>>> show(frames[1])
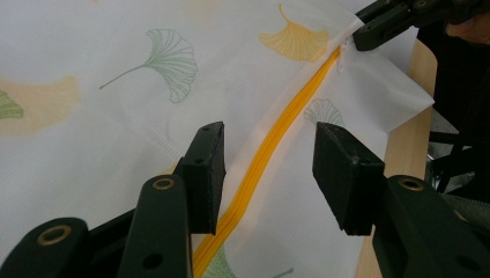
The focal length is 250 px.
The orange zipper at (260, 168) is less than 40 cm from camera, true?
yes
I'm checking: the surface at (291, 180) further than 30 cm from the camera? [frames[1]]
no
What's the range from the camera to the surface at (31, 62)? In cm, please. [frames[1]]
13.9
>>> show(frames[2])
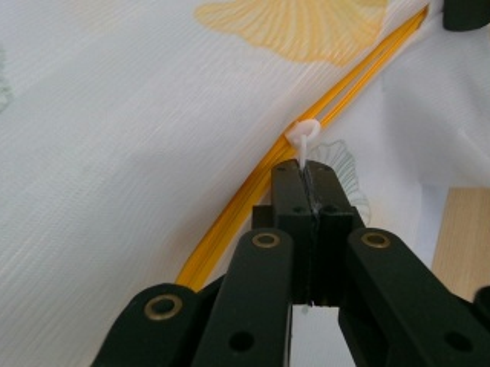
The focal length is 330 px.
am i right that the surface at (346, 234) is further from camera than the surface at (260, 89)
no
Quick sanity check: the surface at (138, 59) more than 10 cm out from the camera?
yes
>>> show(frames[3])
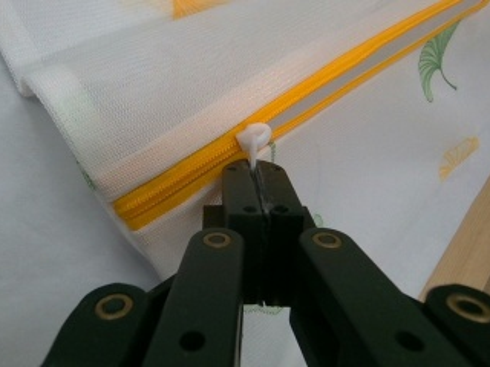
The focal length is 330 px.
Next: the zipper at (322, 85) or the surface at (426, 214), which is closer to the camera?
zipper at (322, 85)
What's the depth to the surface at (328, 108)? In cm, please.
17.4
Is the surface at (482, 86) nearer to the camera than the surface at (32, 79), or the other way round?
surface at (32, 79)
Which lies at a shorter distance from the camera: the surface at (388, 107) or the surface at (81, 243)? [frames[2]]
surface at (81, 243)
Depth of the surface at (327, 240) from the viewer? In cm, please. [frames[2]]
8.0
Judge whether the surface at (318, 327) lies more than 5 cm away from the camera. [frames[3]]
yes
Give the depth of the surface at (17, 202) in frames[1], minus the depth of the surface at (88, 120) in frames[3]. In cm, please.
2.6
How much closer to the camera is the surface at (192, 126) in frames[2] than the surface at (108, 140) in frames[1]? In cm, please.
3.6
